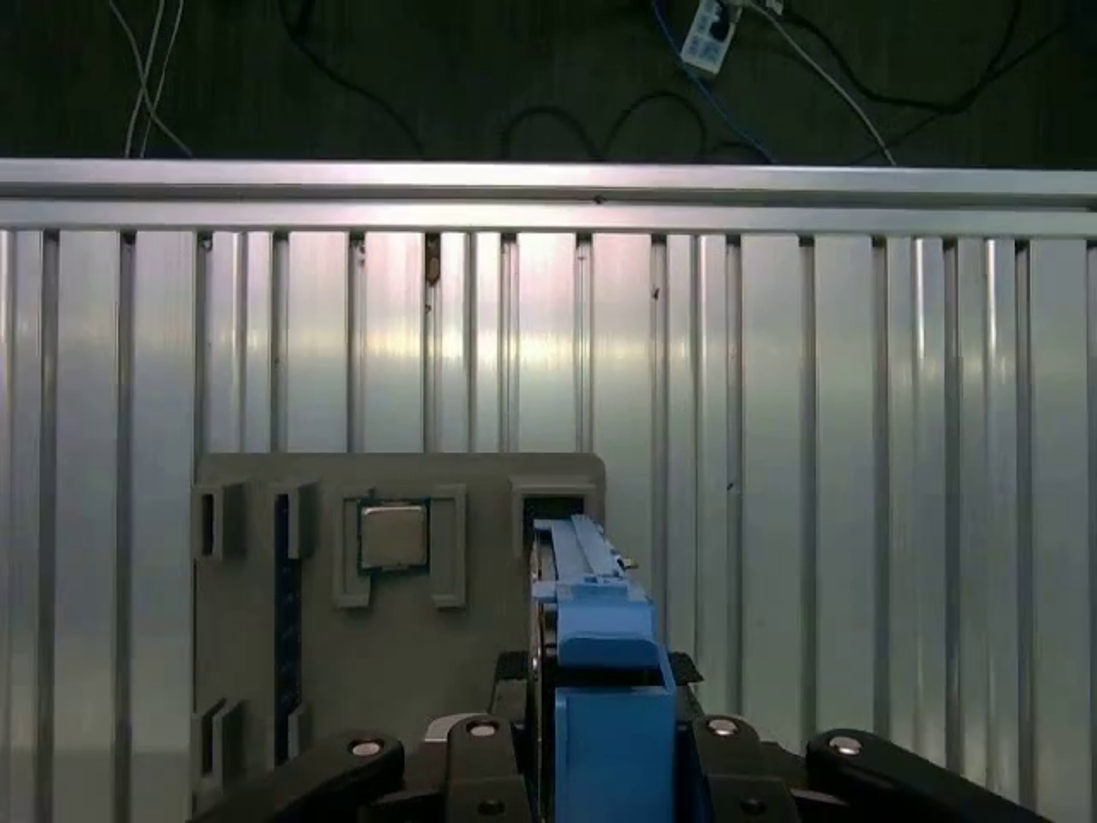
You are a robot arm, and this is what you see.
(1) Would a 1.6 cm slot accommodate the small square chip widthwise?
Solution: No
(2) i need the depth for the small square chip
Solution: 34 cm
